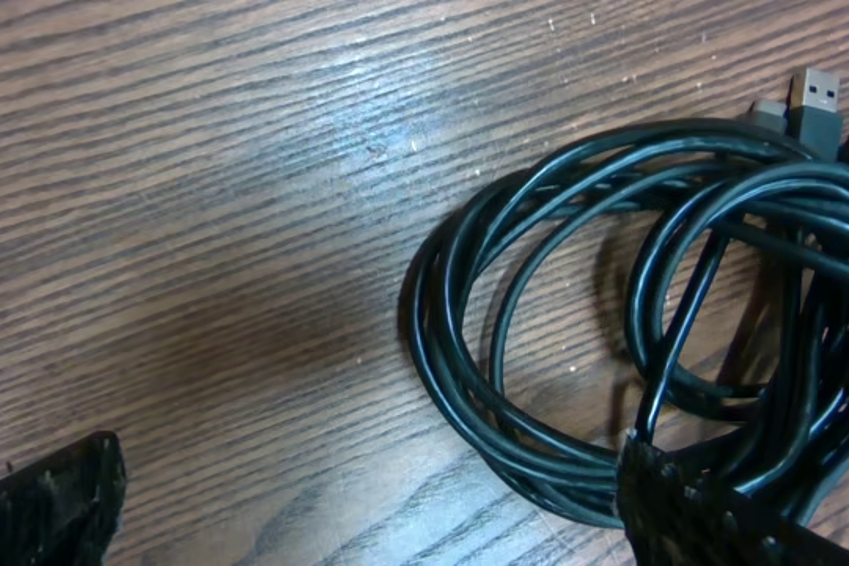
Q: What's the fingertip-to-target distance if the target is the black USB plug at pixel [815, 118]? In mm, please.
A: 162
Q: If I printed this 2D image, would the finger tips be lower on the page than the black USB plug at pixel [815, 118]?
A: yes
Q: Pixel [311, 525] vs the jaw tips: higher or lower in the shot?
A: lower
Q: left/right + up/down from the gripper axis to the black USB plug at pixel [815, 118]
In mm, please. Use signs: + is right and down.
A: 129, -50
